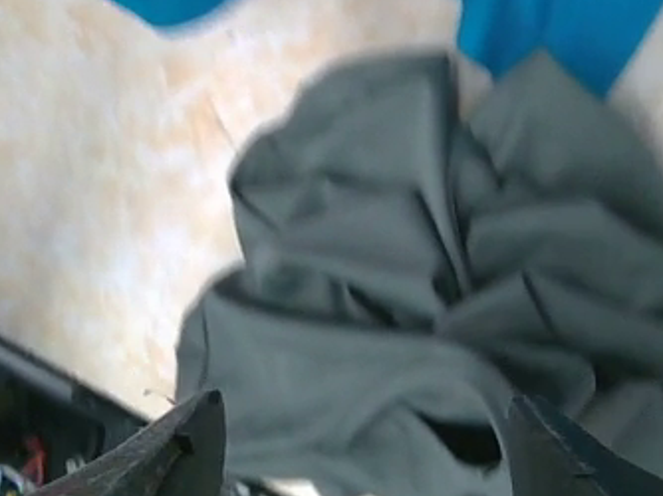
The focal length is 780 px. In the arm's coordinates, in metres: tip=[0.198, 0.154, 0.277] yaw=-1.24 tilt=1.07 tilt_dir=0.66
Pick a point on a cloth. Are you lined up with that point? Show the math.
Cloth: at (439, 268)
Where the gripper would land if lowered vertically: (631, 386)
Error right in the image ~ -0.087 m
Error up in the image ~ 0.055 m
Image right, in the arm's axes = (cos(yaw), sin(yaw)) = (cos(-1.24), sin(-1.24)) = (0.325, -0.946)
Image up, in the arm's axes = (-sin(yaw), cos(yaw)) = (0.946, 0.325)
Move = error right * image right + error up * image up = -0.087 * (0.325, -0.946) + 0.055 * (0.946, 0.325) = (0.024, 0.100) m
Target = tip + move = (0.198, 0.154) + (0.024, 0.100) = (0.222, 0.254) m
Distance to move = sqrt(0.024**2 + 0.100**2) = 0.103 m
Lined up (within 0.02 m)? 0.103 >= 0.02, so no
